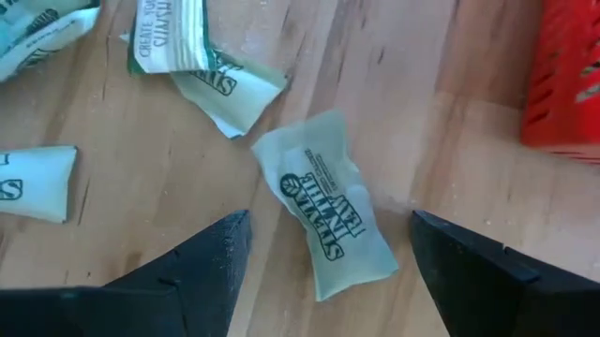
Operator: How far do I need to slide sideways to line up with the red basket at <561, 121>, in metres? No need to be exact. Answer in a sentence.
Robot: With respect to the gripper tips, the lateral displacement of the red basket at <561, 121> is 0.07 metres right.
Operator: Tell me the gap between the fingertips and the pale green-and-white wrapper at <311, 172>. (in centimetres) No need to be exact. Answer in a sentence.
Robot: The Euclidean distance from the gripper fingertips to the pale green-and-white wrapper at <311, 172> is 2 centimetres.
